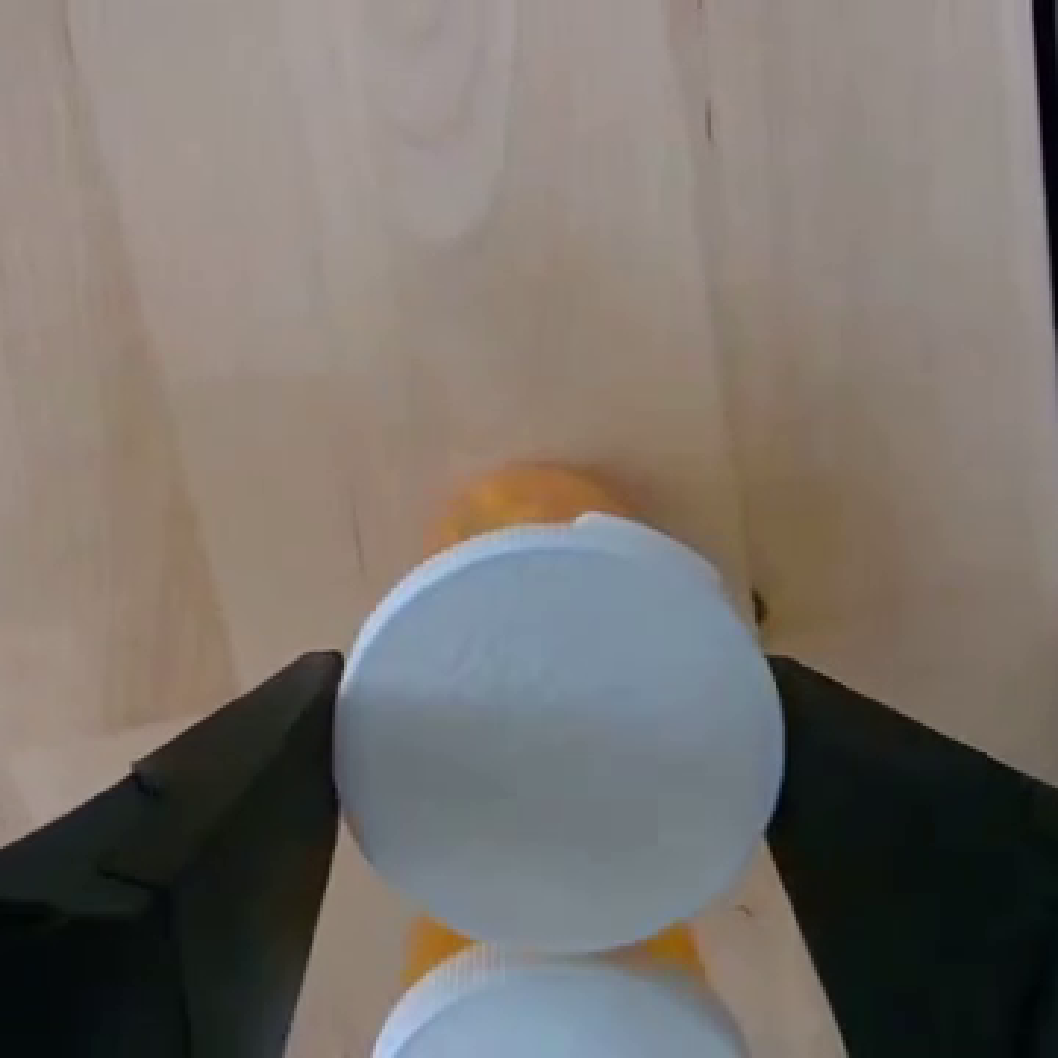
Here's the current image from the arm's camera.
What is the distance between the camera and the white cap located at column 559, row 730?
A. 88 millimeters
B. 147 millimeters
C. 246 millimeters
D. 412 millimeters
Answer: A
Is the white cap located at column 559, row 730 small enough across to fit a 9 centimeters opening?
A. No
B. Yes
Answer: B
